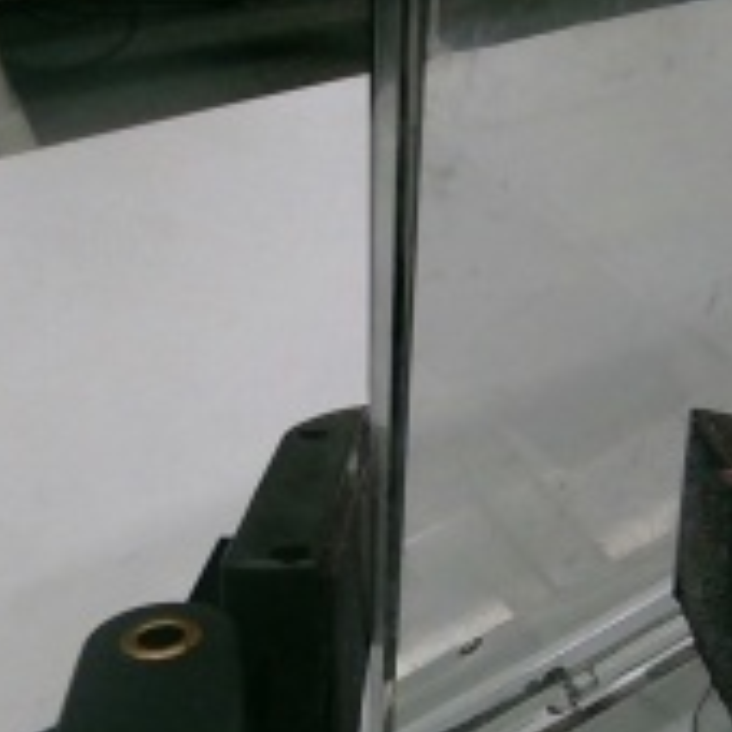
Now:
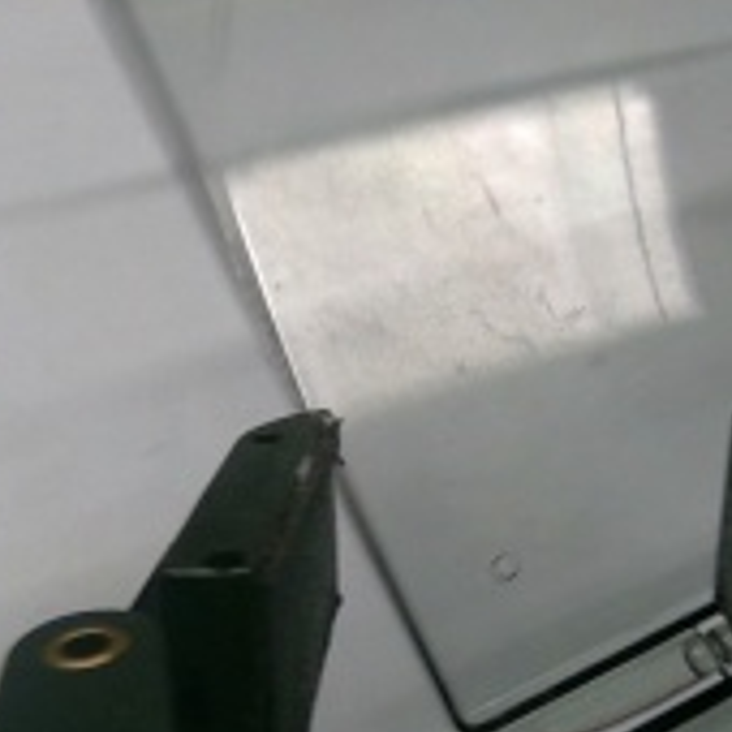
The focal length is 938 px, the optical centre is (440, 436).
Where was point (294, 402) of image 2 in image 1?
hidden
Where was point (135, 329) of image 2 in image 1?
[111, 454]
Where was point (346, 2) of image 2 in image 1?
[288, 154]
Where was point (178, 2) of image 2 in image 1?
[141, 164]
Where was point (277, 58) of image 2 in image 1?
[228, 208]
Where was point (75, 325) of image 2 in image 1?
[60, 454]
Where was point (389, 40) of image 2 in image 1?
[326, 186]
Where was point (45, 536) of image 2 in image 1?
[39, 636]
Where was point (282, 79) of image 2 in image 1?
[233, 226]
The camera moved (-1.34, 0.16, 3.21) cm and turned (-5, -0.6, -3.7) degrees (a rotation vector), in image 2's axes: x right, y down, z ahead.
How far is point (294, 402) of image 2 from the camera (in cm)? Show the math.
Same point in image 1: hidden, so can't triangulate
Depth by eye ≈ 17.8 cm
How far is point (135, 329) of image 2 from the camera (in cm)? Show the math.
Same point in image 1: (111, 454)
Lens distortion: small
Corrected for the turn = (111, 454) rotated by (5, 0.6, 3.7) degrees = (123, 351)
Shift in y = 351 − 329 = 22 px
Pixels from centre = 351 − 436 = -85 px
Depth = (focal length × move down − pixels from centre × move ahead) ÷ shift = (938 × 0.16 − (-85) × 3.21) ÷ 22 = (150.08 − (-272.85)) ÷ 22 = 422.93 ÷ 22 = 19.2 cm
